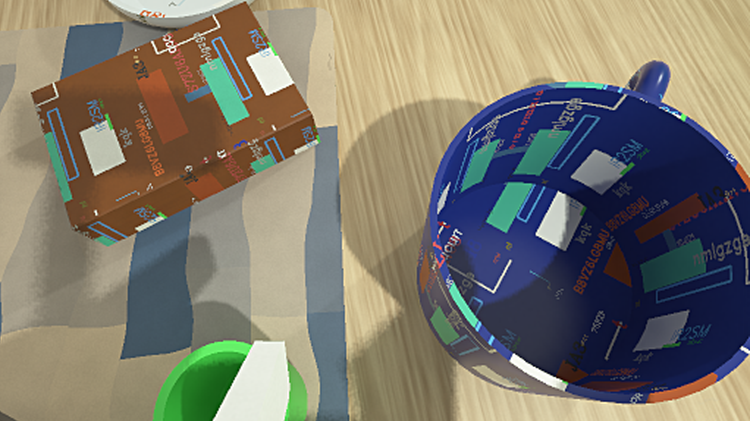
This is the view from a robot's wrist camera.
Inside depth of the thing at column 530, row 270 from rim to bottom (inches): 3.0
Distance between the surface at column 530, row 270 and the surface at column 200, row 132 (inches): 6.4
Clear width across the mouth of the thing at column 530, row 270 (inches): 3.6
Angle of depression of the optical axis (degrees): 69
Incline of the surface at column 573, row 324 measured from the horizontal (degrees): 0
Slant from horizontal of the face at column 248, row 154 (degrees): 89
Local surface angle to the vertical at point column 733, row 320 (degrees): 0
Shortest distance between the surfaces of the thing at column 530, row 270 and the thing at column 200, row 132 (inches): 2.8
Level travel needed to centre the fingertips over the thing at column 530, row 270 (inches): 2.1
